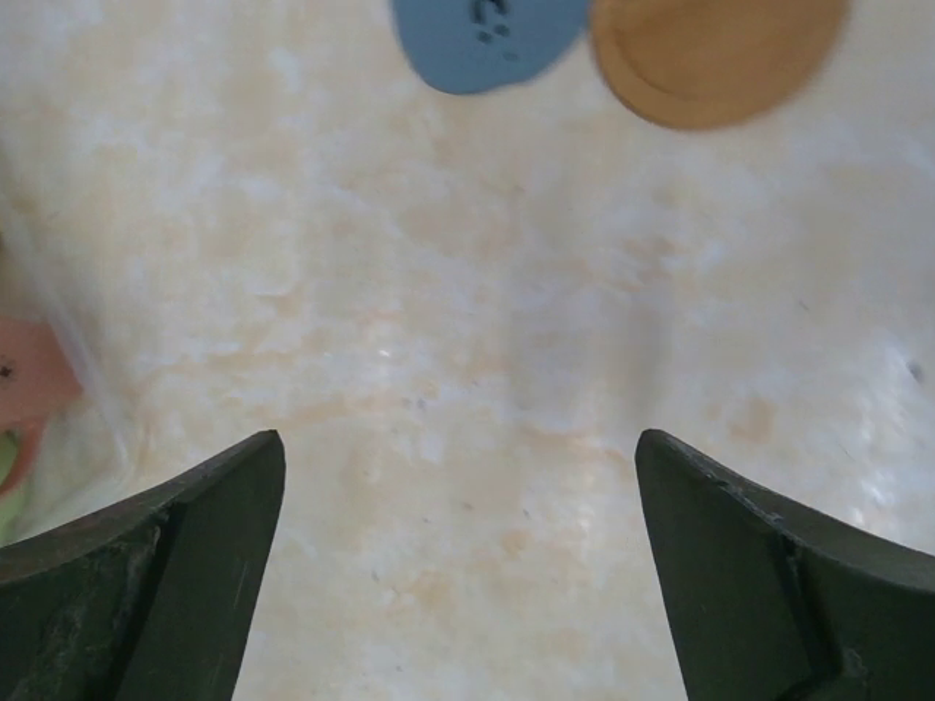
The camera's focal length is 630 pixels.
Does moving the tan coaster at (712,53) to the image centre require increasing its x-coordinate?
no
Panning which way, left or right, would be sensible if you want the tan coaster at (712,53) centred in the shot?
right
